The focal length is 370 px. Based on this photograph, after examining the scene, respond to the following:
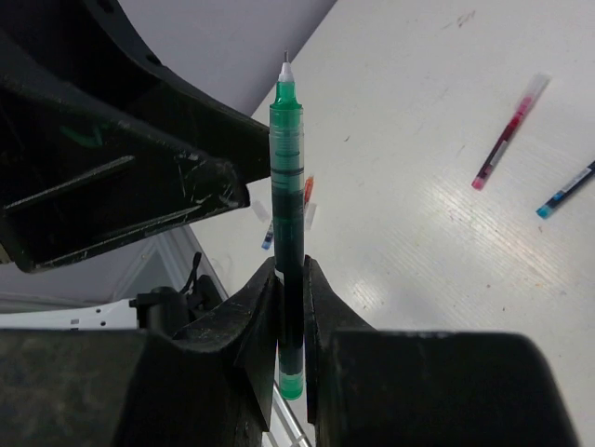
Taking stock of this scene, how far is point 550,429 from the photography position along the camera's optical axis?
3.0 centimetres

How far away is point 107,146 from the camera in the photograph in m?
0.114

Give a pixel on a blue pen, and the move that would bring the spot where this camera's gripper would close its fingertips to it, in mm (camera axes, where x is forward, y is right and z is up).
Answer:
(567, 192), offset (201, 261, 47)

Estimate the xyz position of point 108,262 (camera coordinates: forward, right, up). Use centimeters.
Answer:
(74.9, -40.5, -8.4)

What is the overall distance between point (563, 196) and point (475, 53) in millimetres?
215

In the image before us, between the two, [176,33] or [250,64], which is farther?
[250,64]

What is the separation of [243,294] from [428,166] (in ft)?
1.297

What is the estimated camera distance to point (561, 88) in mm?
384

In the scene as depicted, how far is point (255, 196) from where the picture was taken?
61.7 centimetres

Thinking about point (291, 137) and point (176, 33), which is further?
point (176, 33)

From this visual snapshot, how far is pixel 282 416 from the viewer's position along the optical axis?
18.60 inches

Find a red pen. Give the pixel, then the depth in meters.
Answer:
(508, 140), 0.400 meters

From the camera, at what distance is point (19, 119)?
0.121 meters

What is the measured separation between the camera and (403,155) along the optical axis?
0.475 m

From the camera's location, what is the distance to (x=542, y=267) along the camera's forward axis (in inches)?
13.82

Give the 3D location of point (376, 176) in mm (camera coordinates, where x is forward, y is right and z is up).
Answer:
(489, 97, 60)

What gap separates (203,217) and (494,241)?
0.356 meters

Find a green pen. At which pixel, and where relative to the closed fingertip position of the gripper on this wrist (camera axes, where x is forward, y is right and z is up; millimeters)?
[288, 204], offset (-42, 1, 23)

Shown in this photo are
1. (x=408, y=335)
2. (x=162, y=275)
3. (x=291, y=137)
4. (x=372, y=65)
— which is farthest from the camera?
(x=162, y=275)

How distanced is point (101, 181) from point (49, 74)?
0.036 metres
